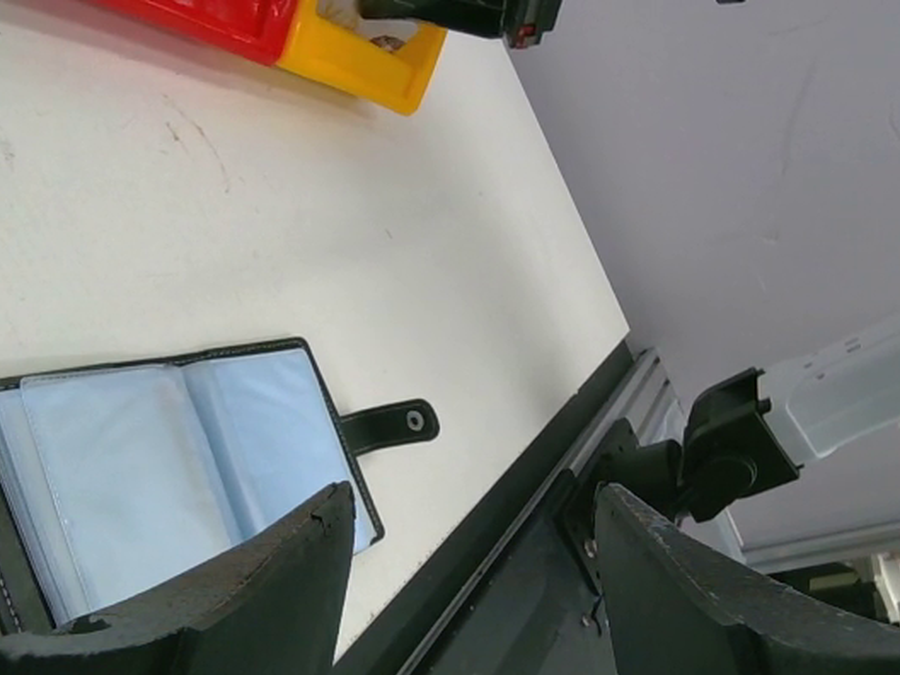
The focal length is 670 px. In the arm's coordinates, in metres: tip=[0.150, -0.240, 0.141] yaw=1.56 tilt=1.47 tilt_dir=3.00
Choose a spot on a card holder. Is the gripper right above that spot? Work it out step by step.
Card holder: pixel (94, 481)
Going straight down, the gripper lands at: (143, 593)
Error right in the image ~ -0.028 m
Error up in the image ~ 0.028 m
Image right, in the arm's axes = (cos(yaw), sin(yaw)) = (cos(1.56), sin(1.56)) = (0.011, 1.000)
Image up, in the arm's axes = (-sin(yaw), cos(yaw)) = (-1.000, 0.011)
Move = error right * image right + error up * image up = -0.028 * (0.011, 1.000) + 0.028 * (-1.000, 0.011) = (-0.028, -0.028) m
New position = tip + move = (0.150, -0.240) + (-0.028, -0.028) = (0.122, -0.268) m
Distance to move = sqrt((-0.028)**2 + (-0.028)**2) = 0.040 m
Lined up (within 0.02 m)? 0.040 >= 0.02, so no
